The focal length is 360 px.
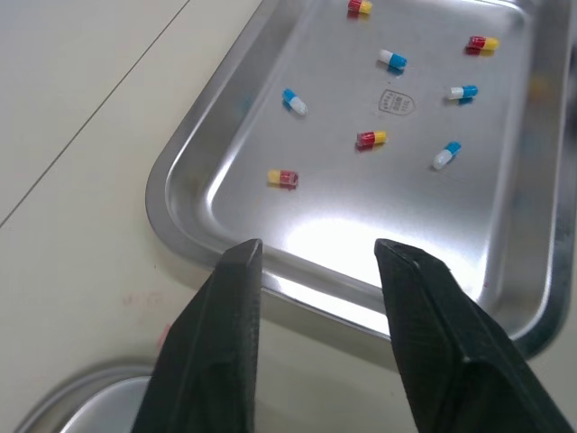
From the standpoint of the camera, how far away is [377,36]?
0.270 m

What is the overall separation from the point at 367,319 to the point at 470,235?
85mm

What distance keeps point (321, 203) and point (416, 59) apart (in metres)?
0.139

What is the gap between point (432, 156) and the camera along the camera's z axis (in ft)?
0.721

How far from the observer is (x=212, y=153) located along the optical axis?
0.218 meters

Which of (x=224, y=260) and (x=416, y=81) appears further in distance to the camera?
(x=416, y=81)

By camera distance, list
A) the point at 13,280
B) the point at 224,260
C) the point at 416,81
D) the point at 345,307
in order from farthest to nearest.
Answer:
1. the point at 416,81
2. the point at 13,280
3. the point at 345,307
4. the point at 224,260

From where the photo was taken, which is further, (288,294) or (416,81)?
(416,81)

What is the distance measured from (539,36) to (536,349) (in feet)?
0.723

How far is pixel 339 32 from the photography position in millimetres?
273

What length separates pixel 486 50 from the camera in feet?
0.852

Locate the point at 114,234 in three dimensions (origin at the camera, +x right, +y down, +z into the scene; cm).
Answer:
(-10.3, 1.1, 20.7)

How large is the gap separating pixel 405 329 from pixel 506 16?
11.77 inches

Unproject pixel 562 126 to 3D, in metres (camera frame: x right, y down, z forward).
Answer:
(0.152, -0.050, 0.196)

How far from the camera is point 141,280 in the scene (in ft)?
0.636

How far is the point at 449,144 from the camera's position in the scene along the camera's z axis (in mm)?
215

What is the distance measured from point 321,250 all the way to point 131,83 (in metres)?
0.192

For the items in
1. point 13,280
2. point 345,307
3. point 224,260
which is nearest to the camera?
point 224,260

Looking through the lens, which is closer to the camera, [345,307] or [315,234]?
[345,307]

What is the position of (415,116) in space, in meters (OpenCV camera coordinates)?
(0.082, -0.066, 0.234)

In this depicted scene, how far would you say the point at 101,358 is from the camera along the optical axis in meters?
0.174

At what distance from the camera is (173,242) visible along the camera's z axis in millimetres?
175

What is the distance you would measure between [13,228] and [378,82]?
0.837 feet
